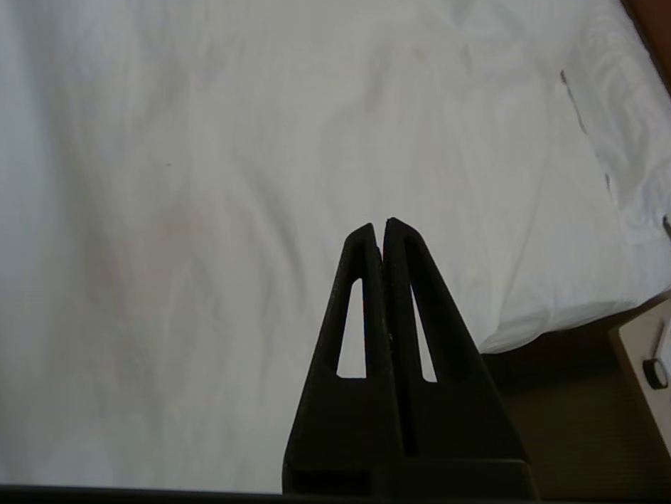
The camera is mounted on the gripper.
Check if the spot at pixel (116, 468) is closer to camera than the spot at pixel (325, 198). Format: JSON
Answer:
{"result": true}
Is the spot at pixel (330, 40) nearer to the point the photo was taken from than the spot at pixel (218, 119)? Format: JSON
Answer:
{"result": false}
What's the as-the-crow-flies distance from the spot at pixel (521, 92) to the spot at pixel (312, 134)? Use inches. Format: JSON
Answer:
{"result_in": 11.5}
At what distance from the camera does the spot at pixel (312, 134) appear? Use inches. Format: JSON
Answer:
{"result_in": 9.9}
